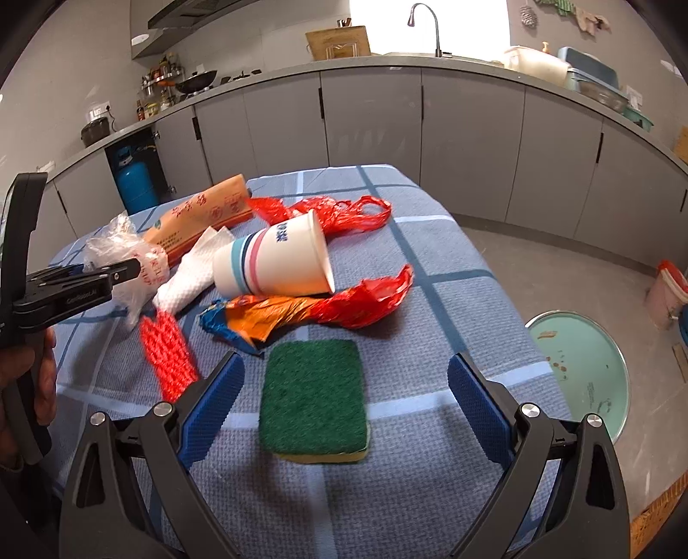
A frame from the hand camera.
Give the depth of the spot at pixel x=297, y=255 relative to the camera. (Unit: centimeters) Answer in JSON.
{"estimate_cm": 17.4}

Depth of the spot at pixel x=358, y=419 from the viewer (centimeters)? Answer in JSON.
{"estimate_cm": 11.2}

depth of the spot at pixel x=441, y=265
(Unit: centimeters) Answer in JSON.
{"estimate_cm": 23.4}

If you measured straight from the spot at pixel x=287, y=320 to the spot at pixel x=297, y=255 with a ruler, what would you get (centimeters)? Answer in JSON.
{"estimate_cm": 4.7}

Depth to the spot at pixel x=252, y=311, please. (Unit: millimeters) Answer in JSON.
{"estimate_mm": 178}

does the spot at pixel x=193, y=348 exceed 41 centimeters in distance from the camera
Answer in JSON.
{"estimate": false}

